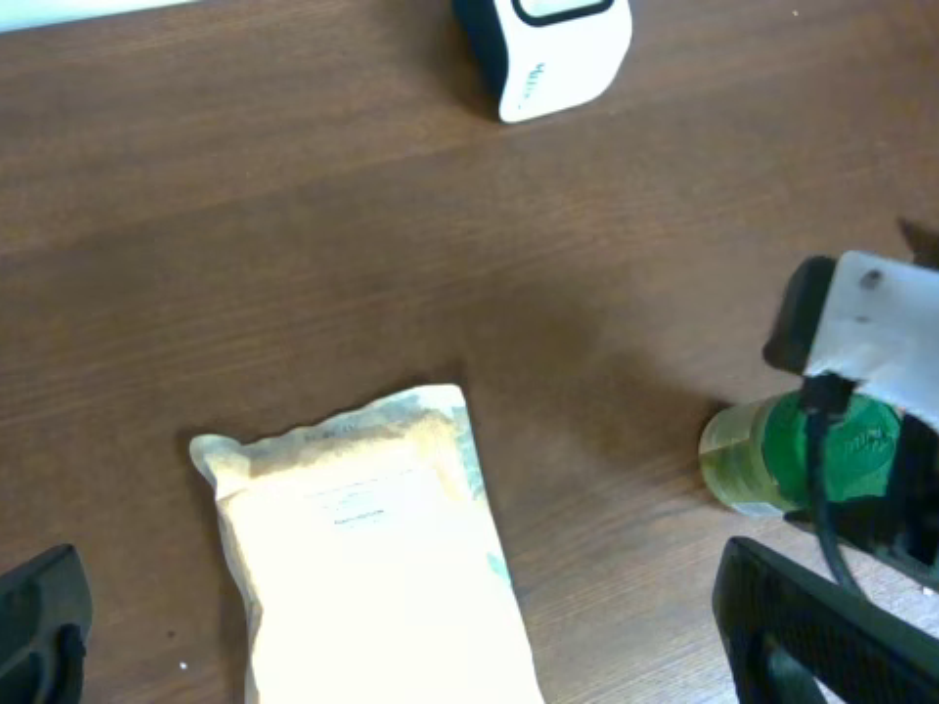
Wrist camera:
L/R offset to the packet near (362, 554) from the tips? [mm] Tell me briefly.
Roughly 22 mm to the left.
How far in front of the end effector tip, along its axis, is the bottle? [mm] Tell me briefly.
213 mm or so.
lateral delta fingertips to the bottle
[mm] Tell me briefly.
Should be 185 mm to the right.
Distance from the jaw tips to the packet near (362, 554) along the approach axis? [mm] Tell me briefly.
About 174 mm along the axis.
